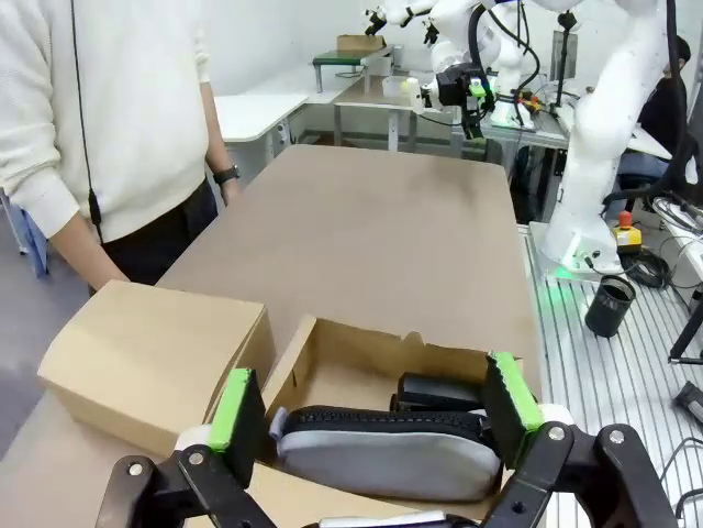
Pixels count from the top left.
**Please report the distance between the lens and the surface at x=277, y=376. (in cm) Format: JSON**
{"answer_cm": 39.0}

**Give me the depth of the surface at x=388, y=316. (in cm) Format: JSON**
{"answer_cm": 58.2}

**distance camera the surface at x=165, y=245
(in cm) Format: JSON**
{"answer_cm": 76.3}

